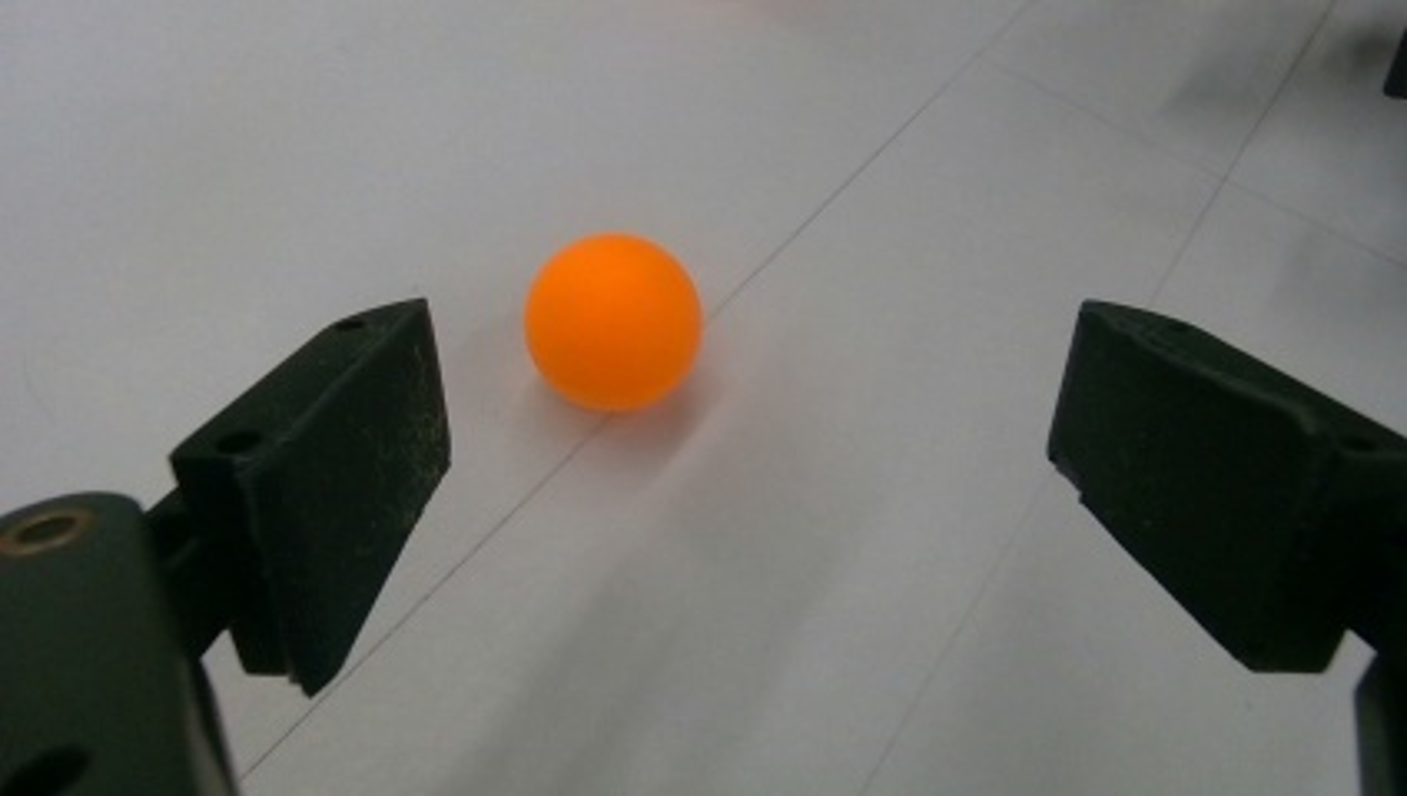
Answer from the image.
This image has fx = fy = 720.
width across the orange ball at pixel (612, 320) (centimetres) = 3.8
